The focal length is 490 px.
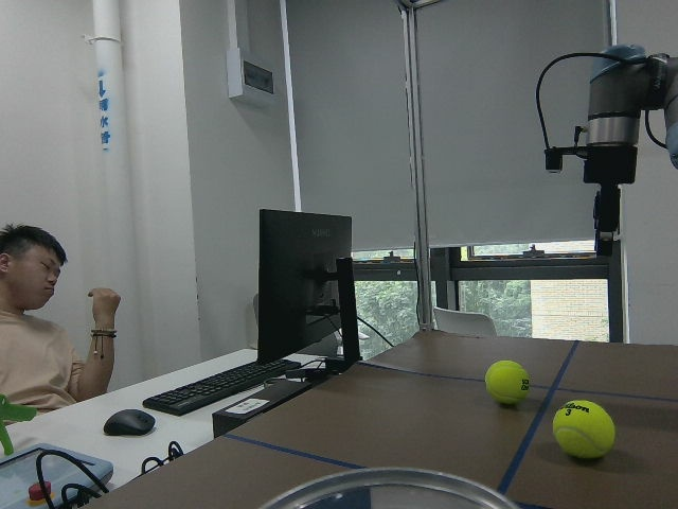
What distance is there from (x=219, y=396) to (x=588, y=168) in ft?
3.12

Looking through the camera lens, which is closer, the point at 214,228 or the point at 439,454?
the point at 439,454

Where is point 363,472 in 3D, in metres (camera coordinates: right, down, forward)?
(0.029, 0.249, 0.568)

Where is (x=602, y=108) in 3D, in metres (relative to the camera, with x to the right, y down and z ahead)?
(0.412, -0.232, 0.769)

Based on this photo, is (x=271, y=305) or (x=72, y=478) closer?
(x=72, y=478)

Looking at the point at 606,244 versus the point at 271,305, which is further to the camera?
the point at 271,305

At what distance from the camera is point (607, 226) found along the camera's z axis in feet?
2.45

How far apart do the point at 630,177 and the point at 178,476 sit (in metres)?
0.78

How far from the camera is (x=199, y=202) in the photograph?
2.32 metres

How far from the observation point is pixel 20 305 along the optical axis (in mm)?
1388

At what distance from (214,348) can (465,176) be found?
1524 mm

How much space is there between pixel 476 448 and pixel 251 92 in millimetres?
2326

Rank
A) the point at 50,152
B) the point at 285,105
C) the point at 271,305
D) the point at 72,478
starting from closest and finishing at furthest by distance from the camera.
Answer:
the point at 72,478 → the point at 271,305 → the point at 50,152 → the point at 285,105

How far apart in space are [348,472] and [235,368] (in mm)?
922

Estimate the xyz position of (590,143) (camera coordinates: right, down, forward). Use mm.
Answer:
(402, -180, 785)

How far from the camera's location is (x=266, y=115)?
9.132 ft

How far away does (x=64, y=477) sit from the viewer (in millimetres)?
743

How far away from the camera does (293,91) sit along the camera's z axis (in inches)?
117.86

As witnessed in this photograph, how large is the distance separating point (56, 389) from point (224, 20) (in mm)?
1963

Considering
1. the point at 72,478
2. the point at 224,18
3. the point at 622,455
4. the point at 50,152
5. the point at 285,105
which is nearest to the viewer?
the point at 622,455

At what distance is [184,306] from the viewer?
233.1cm

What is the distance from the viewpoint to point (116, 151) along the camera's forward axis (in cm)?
231.9

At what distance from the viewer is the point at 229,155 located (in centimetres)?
250.3
